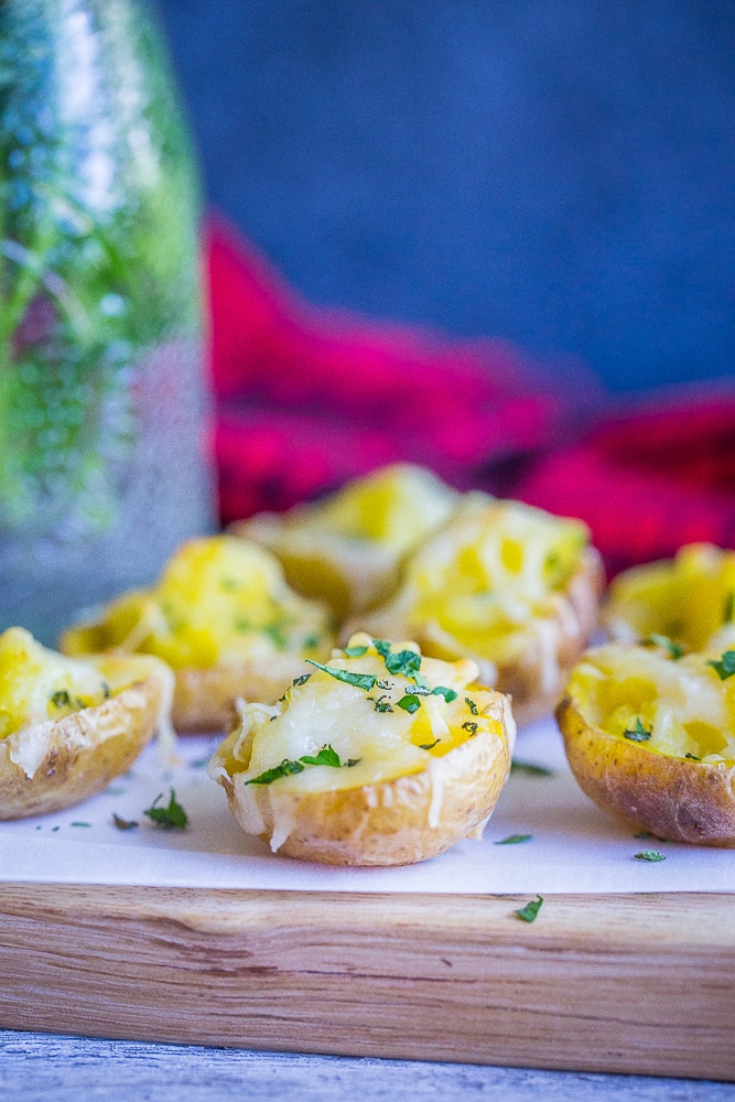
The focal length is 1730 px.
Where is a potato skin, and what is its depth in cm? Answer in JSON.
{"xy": [385, 809], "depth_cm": 29.2}
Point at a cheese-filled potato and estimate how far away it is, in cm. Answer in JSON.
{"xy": [370, 757], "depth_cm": 29.9}
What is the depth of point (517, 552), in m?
0.401
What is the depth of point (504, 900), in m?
0.294
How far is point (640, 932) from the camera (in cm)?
28.4
